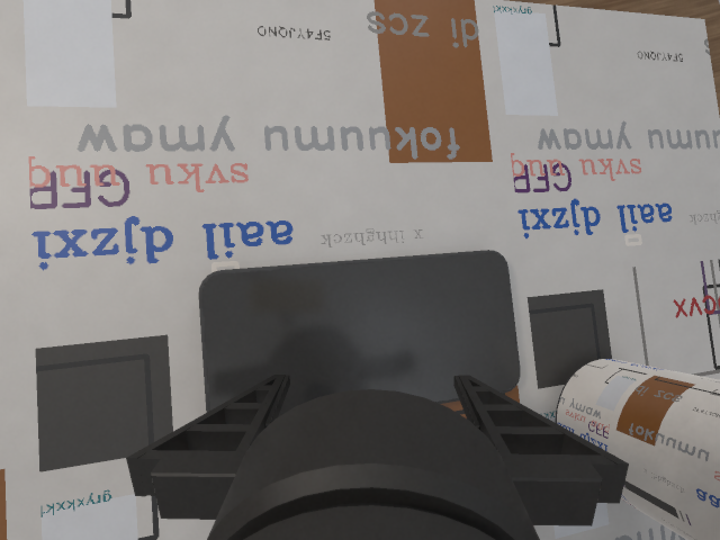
Using depth, how far is the spot at (271, 149) from the phone at (360, 326) in mm? Approx. 96 mm.
Estimate depth: the spot at (79, 349). Report lengths in mm. Approx. 145 mm.
Does the gap between the lens and the spot at (646, 89) exceed 440 mm? Nope.
